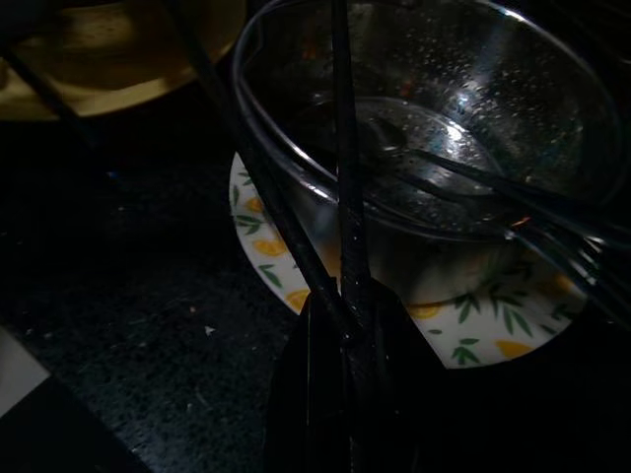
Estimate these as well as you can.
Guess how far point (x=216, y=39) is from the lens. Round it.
24 cm.

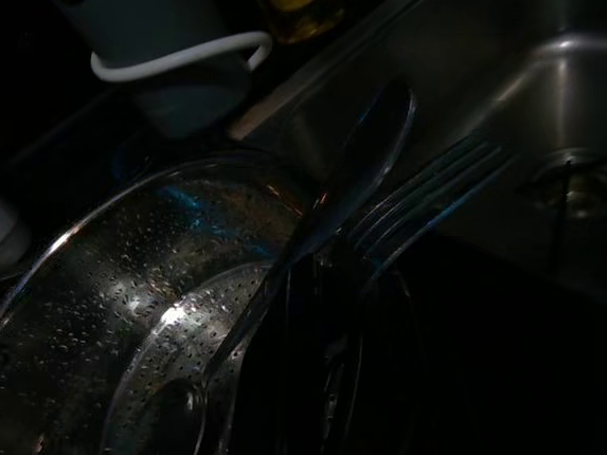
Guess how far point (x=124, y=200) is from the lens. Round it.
19 cm.

